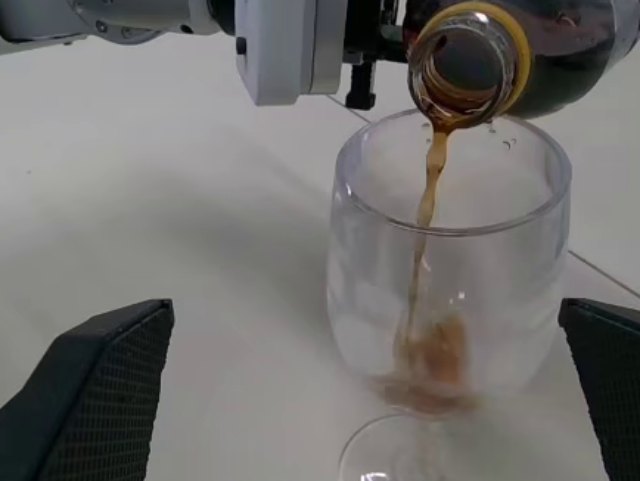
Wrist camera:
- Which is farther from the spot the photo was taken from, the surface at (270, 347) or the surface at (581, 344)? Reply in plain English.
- That would be the surface at (270, 347).
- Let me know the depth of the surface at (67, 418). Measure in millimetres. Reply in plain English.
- 62 mm or so.
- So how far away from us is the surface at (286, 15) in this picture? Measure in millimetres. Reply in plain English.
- Roughly 180 mm from the viewpoint.
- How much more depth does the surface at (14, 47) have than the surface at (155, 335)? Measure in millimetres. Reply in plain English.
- 159 mm, approximately.
